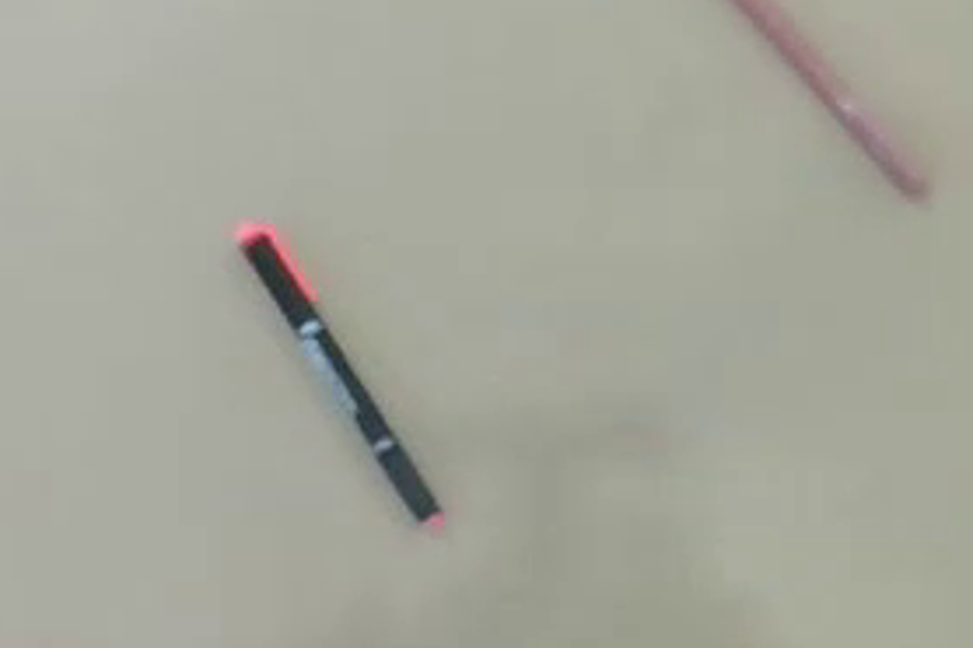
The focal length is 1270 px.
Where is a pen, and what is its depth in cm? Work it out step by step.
Location: (253, 239)
Edge pixels: (250, 225), (427, 523)
Size in pixels = √((427 − 250)² + (523 − 225)²) = 347 px
Real size ≈ 13.3 cm
Depth = focal length × real size ÷ size in pixels = 1270 × 13.3 ÷ 347 = 48.7 cm
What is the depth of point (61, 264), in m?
0.49
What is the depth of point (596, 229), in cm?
47.0
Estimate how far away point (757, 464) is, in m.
0.46
